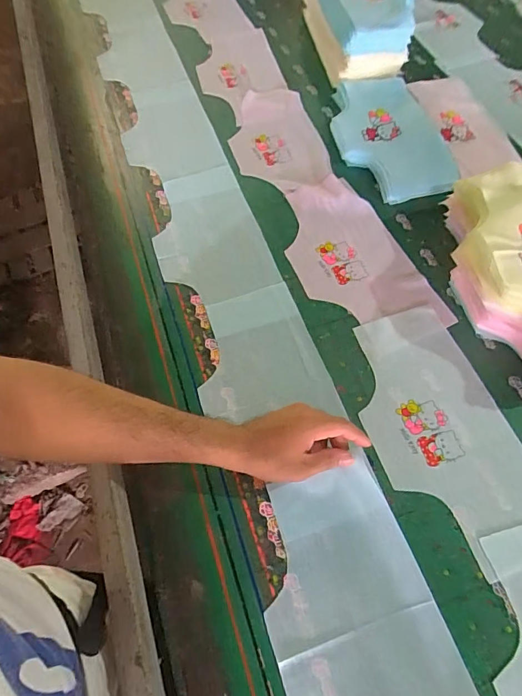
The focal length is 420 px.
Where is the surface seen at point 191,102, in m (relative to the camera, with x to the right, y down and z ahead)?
(-0.139, -0.489, 0.836)

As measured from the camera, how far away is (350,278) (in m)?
0.634

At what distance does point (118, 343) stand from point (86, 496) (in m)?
1.008

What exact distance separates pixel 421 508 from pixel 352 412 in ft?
0.438

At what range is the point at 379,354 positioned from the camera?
56.8 cm

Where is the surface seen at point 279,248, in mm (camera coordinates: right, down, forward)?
(29, -159, 667)

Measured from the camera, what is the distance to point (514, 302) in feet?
1.668

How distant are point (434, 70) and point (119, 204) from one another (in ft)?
2.439

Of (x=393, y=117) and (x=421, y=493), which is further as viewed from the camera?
(x=393, y=117)

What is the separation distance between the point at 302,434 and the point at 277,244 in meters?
0.346

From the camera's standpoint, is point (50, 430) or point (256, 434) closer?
point (50, 430)

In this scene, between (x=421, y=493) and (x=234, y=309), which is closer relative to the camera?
(x=421, y=493)

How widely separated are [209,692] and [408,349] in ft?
1.468

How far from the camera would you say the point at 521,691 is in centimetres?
39.6

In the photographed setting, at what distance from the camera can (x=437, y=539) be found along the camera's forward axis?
0.457m

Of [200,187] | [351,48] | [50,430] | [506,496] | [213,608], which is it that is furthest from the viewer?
[351,48]

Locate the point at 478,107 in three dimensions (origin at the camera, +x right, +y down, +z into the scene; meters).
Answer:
(0.426, -0.471, 0.821)

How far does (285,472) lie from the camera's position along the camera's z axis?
17.33 inches

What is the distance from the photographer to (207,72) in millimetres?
952

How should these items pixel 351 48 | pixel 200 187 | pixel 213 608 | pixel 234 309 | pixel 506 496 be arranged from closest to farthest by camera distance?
1. pixel 213 608
2. pixel 506 496
3. pixel 234 309
4. pixel 200 187
5. pixel 351 48

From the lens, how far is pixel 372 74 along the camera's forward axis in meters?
0.859

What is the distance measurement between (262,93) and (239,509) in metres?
0.812

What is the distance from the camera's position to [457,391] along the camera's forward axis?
54.0 centimetres
